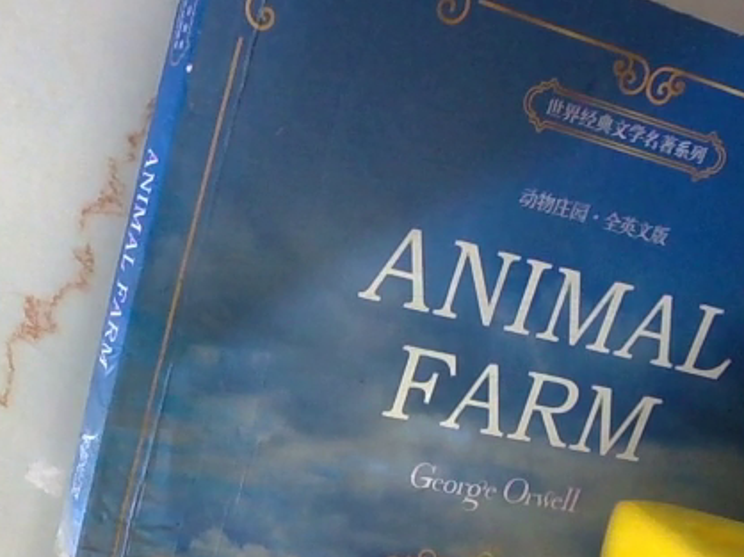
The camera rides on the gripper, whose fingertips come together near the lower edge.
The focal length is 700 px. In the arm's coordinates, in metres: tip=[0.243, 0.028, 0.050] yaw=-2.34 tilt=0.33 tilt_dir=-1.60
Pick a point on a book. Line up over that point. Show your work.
Book: pixel (415, 353)
Spot straight below the gripper: (248, 459)
Offset right in the picture ~ 0.029 m
Offset up in the picture ~ 0.016 m
Picture right, in the arm's axes = (cos(yaw), sin(yaw)) = (cos(-2.34), sin(-2.34)) = (-0.696, -0.718)
Picture up, in the arm's axes = (-sin(yaw), cos(yaw)) = (0.718, -0.696)
Move = offset right * picture right + offset up * picture up = 0.029 * (-0.696, -0.718) + 0.016 * (0.718, -0.696) = (-0.009, -0.032) m
Goal = tip + move = (0.243, 0.028) + (-0.009, -0.032) = (0.234, -0.004) m
Distance to move = sqrt((-0.009)**2 + (-0.032)**2) = 0.033 m
Already lined up (within 0.02 m)? 0.033 >= 0.02, so no
